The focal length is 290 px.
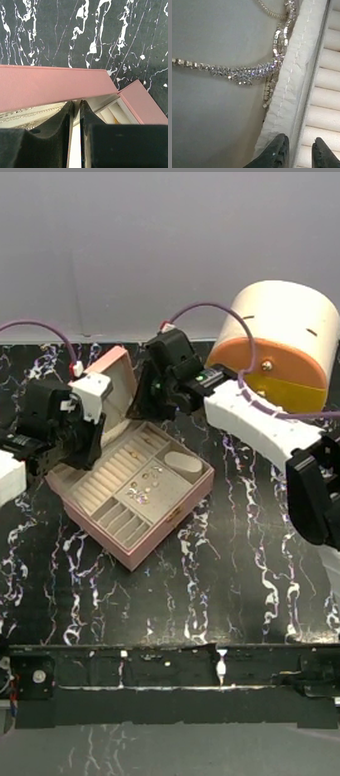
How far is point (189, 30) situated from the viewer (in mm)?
219

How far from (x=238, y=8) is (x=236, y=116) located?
0.076 meters

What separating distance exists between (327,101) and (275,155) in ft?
0.289

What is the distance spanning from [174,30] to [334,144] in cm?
14.8

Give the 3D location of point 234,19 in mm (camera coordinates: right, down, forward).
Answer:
(-14, -45, 210)

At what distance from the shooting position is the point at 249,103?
0.680ft

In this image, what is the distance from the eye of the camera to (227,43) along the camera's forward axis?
0.694 ft

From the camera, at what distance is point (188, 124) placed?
0.218 meters

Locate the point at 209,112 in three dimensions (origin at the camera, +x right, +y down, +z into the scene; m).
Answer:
(-0.033, 0.021, 0.212)

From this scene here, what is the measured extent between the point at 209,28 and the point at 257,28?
0.034 m

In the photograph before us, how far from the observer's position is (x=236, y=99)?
0.209 m

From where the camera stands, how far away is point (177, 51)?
8.94 inches

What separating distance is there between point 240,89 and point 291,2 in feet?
0.228

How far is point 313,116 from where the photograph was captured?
18.6cm

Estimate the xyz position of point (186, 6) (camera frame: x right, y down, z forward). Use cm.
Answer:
(-5.0, -5.6, 22.6)

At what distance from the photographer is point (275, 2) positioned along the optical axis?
7.98 inches

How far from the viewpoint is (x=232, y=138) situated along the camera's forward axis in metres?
0.206

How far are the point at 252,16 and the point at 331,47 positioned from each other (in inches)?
2.42
